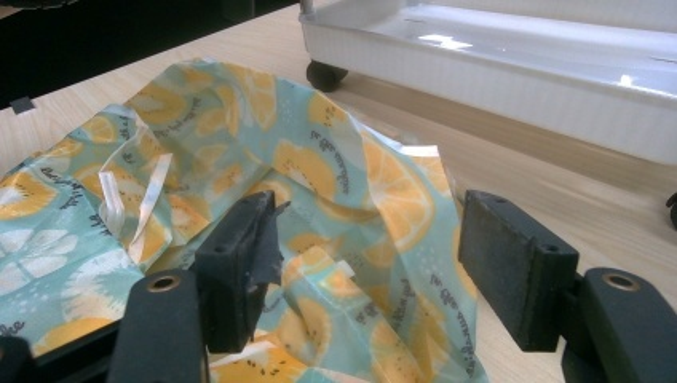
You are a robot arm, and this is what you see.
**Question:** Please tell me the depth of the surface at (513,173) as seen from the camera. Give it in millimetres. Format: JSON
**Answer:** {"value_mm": 242}

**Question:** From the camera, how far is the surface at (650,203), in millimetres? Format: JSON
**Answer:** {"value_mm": 210}

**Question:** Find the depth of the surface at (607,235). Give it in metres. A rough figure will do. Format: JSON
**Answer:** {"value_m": 0.20}

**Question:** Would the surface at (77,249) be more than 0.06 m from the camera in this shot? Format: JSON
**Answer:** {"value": true}

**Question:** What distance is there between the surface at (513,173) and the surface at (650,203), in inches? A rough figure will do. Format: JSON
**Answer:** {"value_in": 3}

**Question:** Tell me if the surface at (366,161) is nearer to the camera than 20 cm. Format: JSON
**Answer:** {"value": true}

